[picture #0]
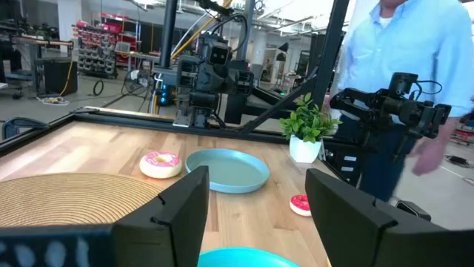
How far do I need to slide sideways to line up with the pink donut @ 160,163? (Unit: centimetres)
15.0 centimeters to the left
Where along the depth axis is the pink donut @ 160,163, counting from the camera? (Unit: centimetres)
42.6 centimeters
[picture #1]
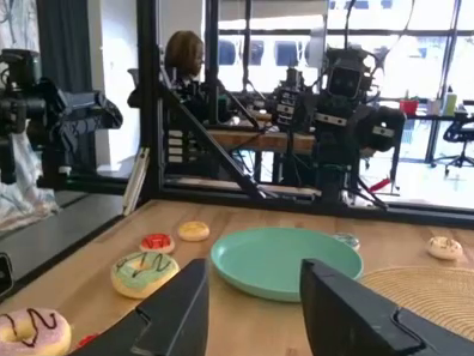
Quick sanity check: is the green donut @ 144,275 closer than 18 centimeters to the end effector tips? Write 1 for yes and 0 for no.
0
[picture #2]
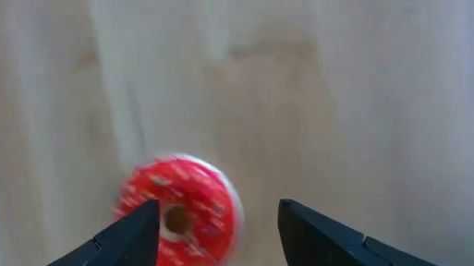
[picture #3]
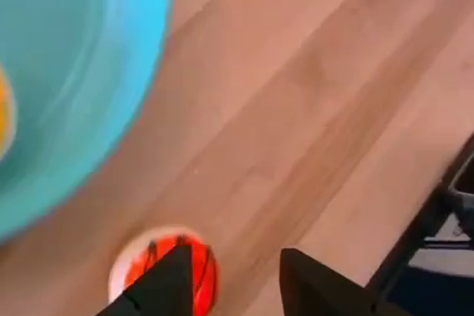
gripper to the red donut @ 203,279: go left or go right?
Left
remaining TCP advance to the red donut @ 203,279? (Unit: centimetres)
5.1 centimeters
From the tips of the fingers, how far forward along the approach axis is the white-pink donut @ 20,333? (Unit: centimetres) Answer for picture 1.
19.0 centimeters
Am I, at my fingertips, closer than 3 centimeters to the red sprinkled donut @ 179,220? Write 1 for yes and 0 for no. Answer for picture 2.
1
